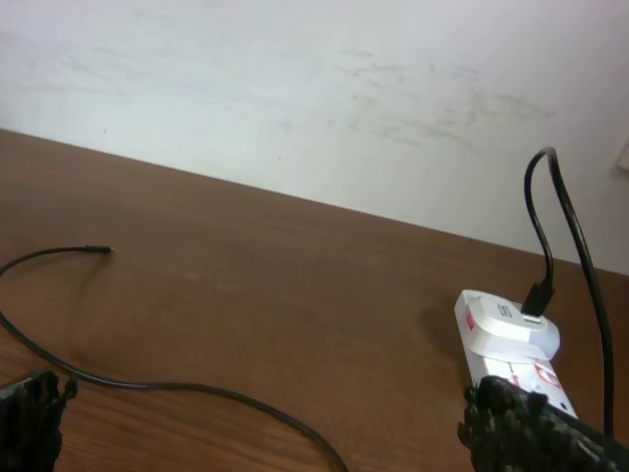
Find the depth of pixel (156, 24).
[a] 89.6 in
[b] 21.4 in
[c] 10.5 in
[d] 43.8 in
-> [b]
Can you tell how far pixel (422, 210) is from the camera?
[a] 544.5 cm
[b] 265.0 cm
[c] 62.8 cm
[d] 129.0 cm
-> [c]
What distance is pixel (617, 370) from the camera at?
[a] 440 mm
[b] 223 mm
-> [a]
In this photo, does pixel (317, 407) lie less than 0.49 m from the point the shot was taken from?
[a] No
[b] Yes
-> [b]
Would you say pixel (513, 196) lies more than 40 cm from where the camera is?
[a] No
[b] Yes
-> [b]
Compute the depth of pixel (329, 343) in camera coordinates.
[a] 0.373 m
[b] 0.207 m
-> [a]
